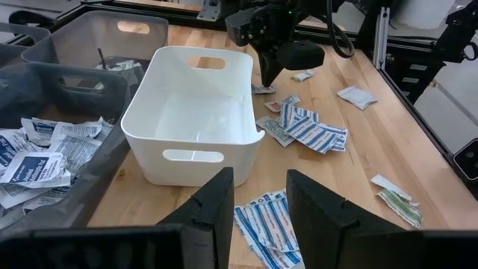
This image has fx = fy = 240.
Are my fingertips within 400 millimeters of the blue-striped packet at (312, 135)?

Yes.

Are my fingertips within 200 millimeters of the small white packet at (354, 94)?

No.

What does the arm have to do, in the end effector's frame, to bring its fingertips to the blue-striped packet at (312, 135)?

Right: 93 millimeters, down: 63 millimeters and forward: 235 millimeters.

